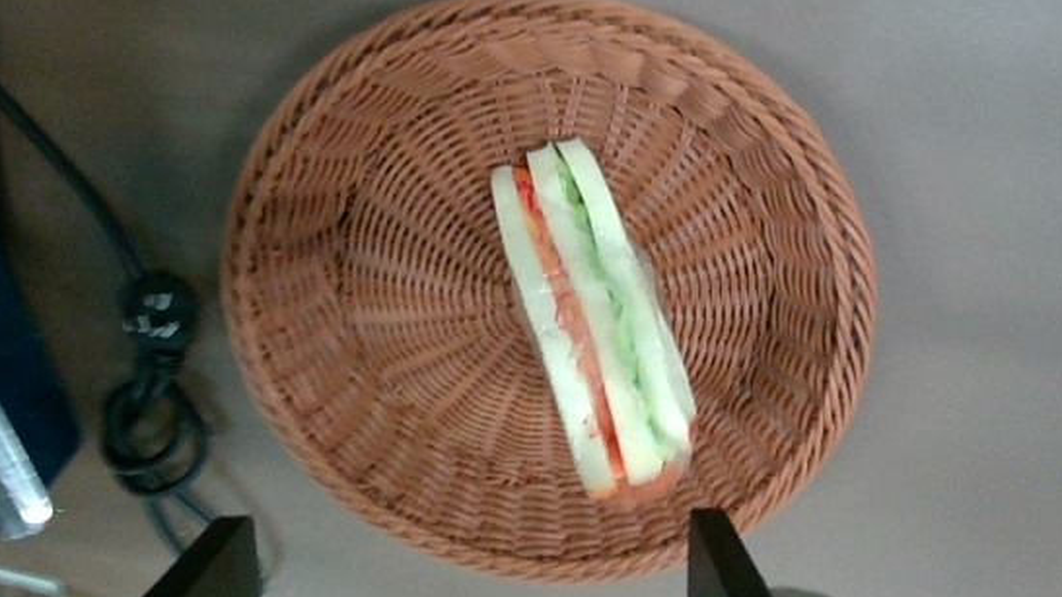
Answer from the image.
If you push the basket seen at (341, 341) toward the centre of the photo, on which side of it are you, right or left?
left
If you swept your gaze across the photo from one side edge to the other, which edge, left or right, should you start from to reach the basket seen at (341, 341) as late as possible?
right
